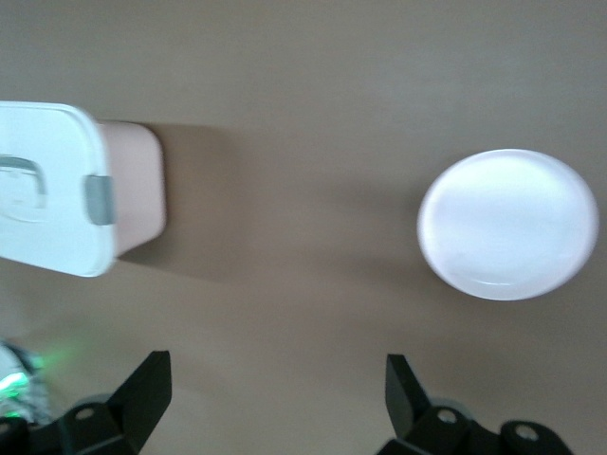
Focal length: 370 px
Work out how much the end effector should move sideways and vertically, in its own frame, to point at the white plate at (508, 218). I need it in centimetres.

right by 26.1 and up by 4.0

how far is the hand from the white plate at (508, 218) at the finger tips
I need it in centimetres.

38.8

